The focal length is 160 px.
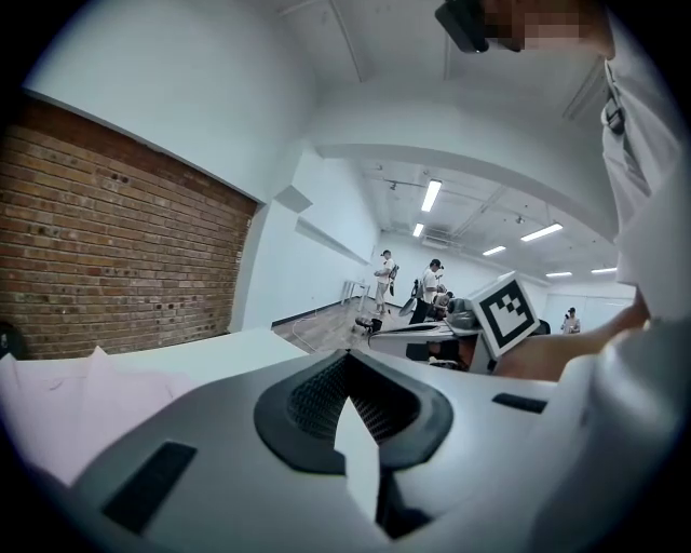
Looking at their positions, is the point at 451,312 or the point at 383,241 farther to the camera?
the point at 383,241

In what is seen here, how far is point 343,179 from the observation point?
2598 mm

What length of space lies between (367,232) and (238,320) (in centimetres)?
404.8

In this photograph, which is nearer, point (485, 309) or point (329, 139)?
point (485, 309)

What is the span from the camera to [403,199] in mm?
3913

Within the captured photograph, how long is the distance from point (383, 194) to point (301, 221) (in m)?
2.830

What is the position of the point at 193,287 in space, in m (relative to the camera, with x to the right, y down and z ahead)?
(-1.186, 0.128, 1.002)

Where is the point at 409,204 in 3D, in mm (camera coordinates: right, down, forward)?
(1755, -1823, 4076)

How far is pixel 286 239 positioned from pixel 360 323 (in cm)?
191.0

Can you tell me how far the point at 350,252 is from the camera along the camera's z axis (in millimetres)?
3903

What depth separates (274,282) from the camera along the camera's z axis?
163.3cm

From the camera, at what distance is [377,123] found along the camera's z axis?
3.838ft

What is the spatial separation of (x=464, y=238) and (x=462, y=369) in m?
6.305

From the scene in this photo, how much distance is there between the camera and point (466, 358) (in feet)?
0.460

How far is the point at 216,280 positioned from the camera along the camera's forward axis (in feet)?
3.909

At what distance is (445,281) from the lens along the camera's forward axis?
16.781 ft
